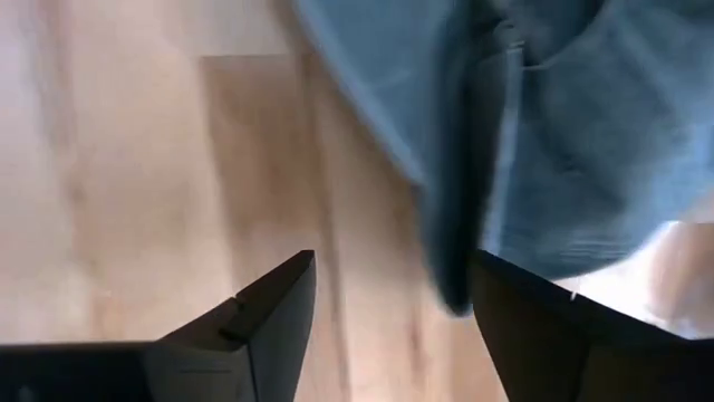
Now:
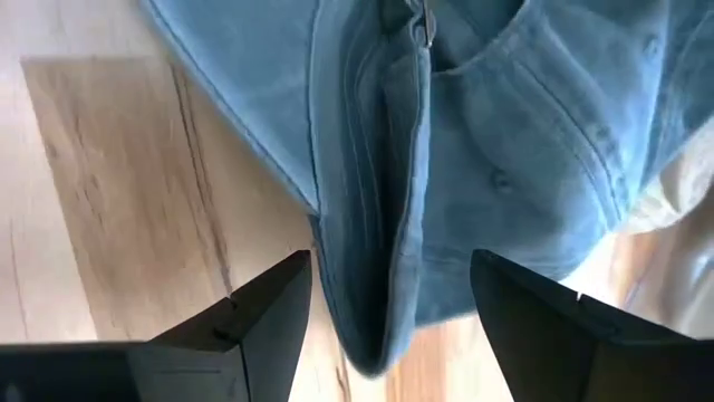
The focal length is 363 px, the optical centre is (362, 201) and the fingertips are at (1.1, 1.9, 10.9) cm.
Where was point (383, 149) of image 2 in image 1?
[466, 133]
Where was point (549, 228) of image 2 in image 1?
[613, 209]
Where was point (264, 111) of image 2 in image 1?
[383, 100]
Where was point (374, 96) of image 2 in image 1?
[460, 89]
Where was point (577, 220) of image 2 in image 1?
[639, 203]
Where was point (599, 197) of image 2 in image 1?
[664, 181]
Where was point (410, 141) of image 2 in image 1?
[495, 128]
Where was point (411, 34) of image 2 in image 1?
[497, 36]
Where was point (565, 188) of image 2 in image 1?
[629, 172]
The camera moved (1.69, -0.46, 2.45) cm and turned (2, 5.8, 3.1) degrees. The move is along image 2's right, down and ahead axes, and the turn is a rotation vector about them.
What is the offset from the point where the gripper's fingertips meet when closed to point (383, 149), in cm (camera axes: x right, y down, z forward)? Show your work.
In image 1: (466, 133)
Lens distortion: small
With the camera's turn undone = (466, 133) rotated by (-2, -5.8, -3.1) degrees = (423, 143)
Parallax in x = 423 − 383 = 40 px
Pixels from centre = 423 − 362 = 61 px
Depth = (focal length × move right − pixels from centre × move ahead) / parallax = (363 × 1.69 − 61 × 2.45) / 40 = (613.47 − 149.45) / 40 = 464.02 / 40 = 11.6 cm
Right of the camera = (x − centre x) × depth / focal length = (383 − 362) × 11.6 / 363 = 0.7 cm
Down from the camera = (y − centre y) × depth / focal length = (149 − 201) × 11.6 / 363 = -1.7 cm
Offset = (right, down, depth) − fingertips = (0.7, -1.7, 11.6) − (1.1, 1.9, 10.9) = (-0.4, -3.6, 0.7) cm
Between the fingers? no
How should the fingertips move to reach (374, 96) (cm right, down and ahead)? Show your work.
In image 1: (460, 89)
Lens distortion: small
With the camera's turn undone = (460, 89) rotated by (-2, -5.8, -3.1) degrees = (415, 101)
Parallax in x = 415 − 374 = 41 px
Pixels from centre = 415 − 362 = 53 px
Depth = (focal length × move right − pixels from centre × move ahead) / parallax = (363 × 1.69 − 53 × 2.45) / 41 = (613.47 − 129.85) / 41 = 483.62 / 41 = 11.8 cm
Right of the camera = (x − centre x) × depth / focal length = (374 − 362) × 11.8 / 363 = 0.4 cm
Down from the camera = (y − centre y) × depth / focal length = (96 − 201) × 11.8 / 363 = -3.4 cm
Offset = (right, down, depth) − fingertips = (0.4, -3.4, 11.8) − (1.1, 1.9, 10.9) = (-0.7, -5.3, 0.9) cm
Between the fingers? no
